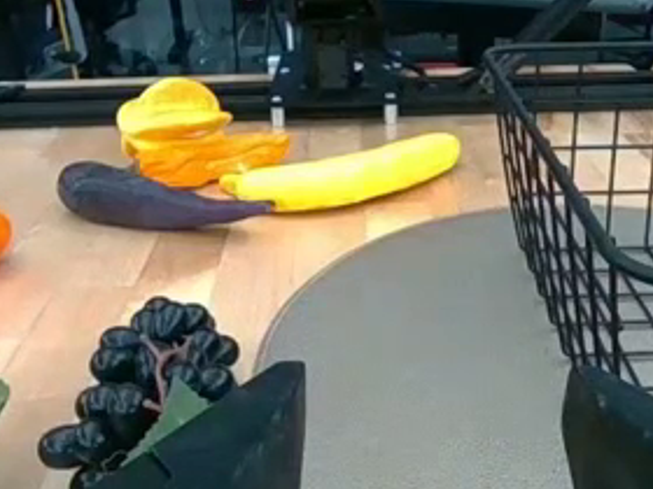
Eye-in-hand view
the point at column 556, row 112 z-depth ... 0.705 m
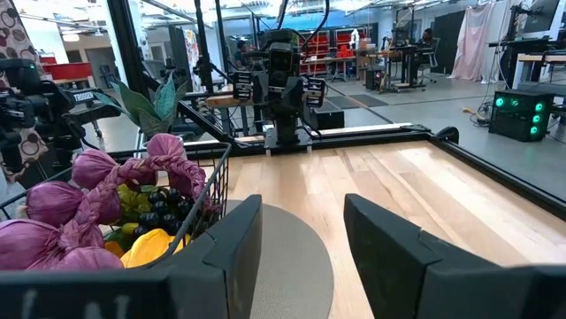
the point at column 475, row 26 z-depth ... 5.041 m
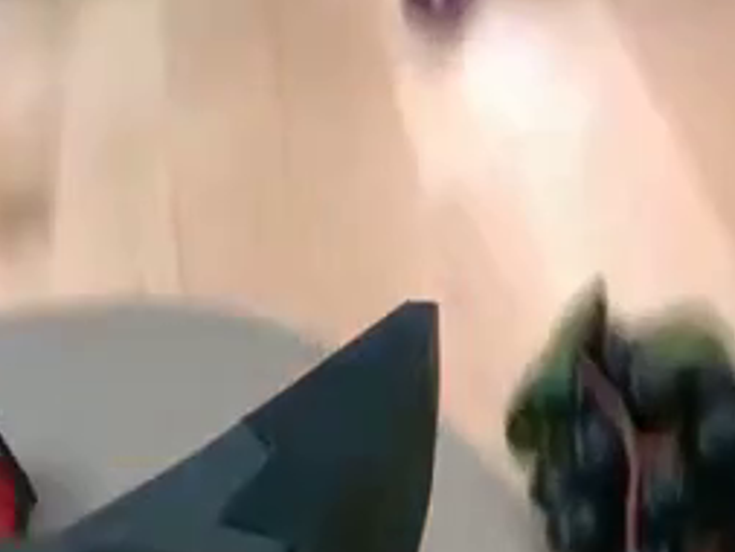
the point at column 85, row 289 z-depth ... 0.375 m
